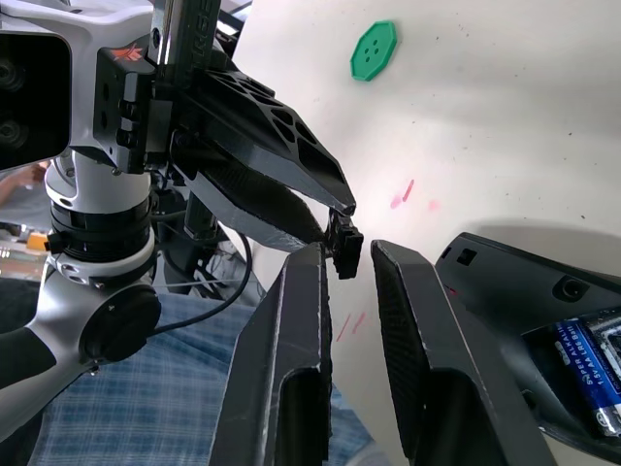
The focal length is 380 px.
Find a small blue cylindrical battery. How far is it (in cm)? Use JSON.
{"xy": [585, 364], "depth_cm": 12.2}
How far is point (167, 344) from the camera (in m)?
0.684
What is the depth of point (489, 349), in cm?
6.1
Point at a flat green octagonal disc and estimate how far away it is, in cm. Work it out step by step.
Pixel: (374, 49)
Opposite edges: (359, 80), (389, 20)
Span in the image = sqrt((389 - 359)^2 + (80 - 20)^2) = 67 px
Physical span: about 4.7 cm
Depth = focal length * physical span / span in the image = 380 * 4.7 / 67 = 26.7 cm
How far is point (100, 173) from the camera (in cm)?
22.2
